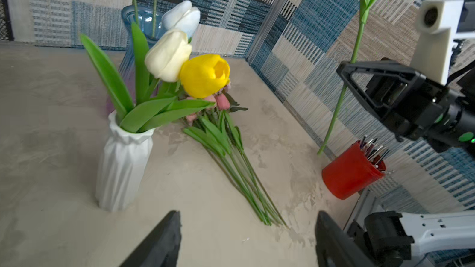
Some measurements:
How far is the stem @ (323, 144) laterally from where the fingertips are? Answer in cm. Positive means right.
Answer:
+16.9
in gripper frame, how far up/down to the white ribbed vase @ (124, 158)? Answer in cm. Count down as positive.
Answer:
+7.4
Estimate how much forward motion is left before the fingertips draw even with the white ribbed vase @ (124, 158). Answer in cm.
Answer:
13.0
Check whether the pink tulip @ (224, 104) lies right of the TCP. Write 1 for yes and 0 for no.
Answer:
0
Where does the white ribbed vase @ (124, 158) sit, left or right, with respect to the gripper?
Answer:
left
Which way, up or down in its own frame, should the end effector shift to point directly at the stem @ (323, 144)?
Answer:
down
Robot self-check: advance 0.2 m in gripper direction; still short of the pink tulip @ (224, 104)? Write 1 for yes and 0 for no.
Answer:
1
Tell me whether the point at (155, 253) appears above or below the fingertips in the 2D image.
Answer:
below
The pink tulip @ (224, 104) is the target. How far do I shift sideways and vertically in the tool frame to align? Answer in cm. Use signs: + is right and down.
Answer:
(-6.8, +14.7)
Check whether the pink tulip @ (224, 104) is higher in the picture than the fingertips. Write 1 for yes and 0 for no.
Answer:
1
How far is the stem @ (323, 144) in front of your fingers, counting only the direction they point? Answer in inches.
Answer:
12.2
